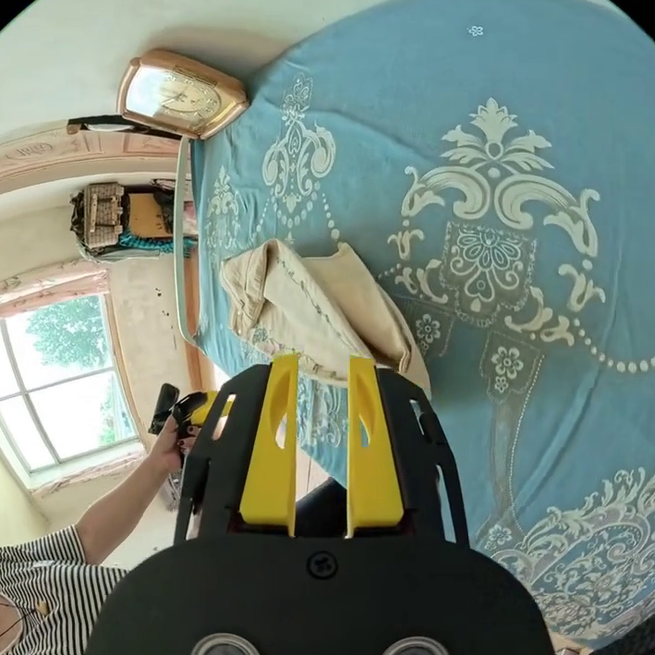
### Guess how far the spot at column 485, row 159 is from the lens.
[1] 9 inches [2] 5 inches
[1] 9 inches

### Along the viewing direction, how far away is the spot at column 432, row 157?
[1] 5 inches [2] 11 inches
[2] 11 inches

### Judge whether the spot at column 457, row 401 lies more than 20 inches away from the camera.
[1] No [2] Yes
[1] No

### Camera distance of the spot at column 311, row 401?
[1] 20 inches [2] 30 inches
[1] 20 inches

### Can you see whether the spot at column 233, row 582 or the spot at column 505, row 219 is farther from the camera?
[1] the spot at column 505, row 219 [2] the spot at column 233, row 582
[1] the spot at column 505, row 219

